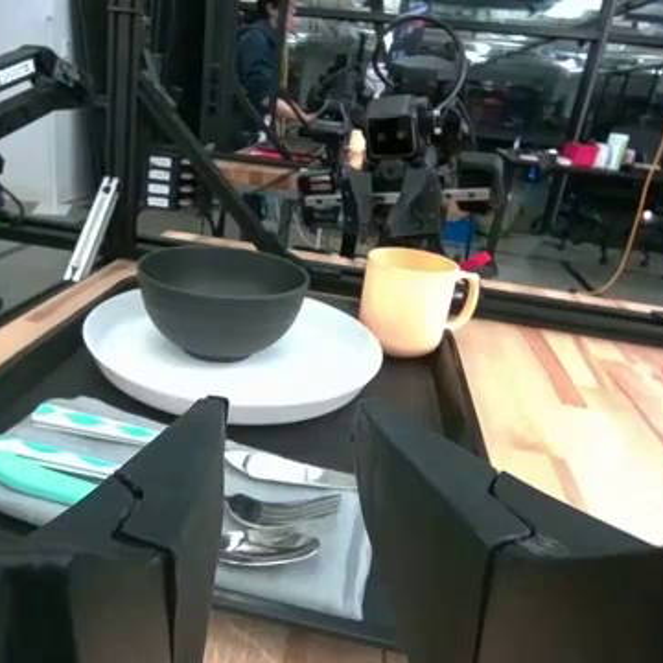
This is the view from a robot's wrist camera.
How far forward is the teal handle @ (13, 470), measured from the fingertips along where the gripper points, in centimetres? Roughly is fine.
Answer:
19 cm
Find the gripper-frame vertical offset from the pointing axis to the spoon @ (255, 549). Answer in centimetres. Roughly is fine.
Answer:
down by 16 cm
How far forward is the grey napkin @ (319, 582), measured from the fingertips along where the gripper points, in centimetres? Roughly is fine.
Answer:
14 cm
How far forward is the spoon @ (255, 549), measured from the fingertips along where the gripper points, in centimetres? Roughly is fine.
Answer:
16 cm
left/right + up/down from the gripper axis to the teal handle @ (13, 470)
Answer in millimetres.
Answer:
left by 140 mm, down by 136 mm
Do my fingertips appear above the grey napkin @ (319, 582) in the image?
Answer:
yes
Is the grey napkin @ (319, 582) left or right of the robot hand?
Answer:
right
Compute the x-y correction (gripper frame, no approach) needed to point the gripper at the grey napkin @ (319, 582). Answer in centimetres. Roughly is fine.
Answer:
right by 3 cm, down by 17 cm
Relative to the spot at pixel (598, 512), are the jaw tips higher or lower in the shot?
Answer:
higher
